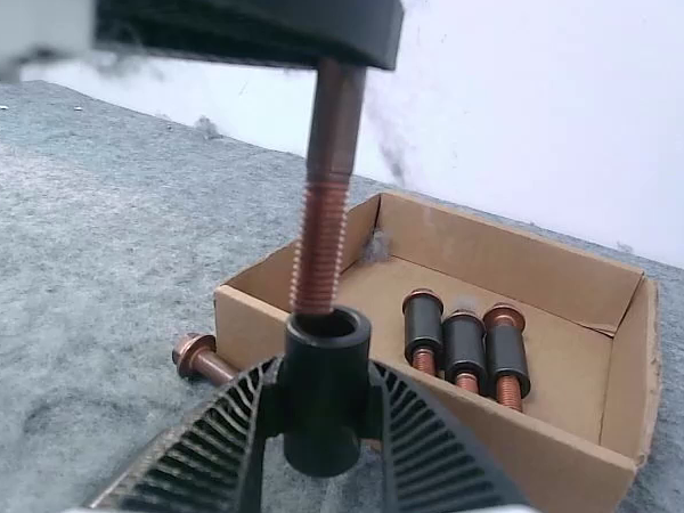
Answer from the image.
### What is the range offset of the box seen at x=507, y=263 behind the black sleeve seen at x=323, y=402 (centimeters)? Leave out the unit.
18.5

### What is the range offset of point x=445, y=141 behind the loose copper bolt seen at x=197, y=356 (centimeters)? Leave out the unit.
23.6

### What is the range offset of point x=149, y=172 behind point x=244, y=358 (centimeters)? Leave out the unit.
21.9

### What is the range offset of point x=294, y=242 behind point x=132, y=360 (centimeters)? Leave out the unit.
3.3

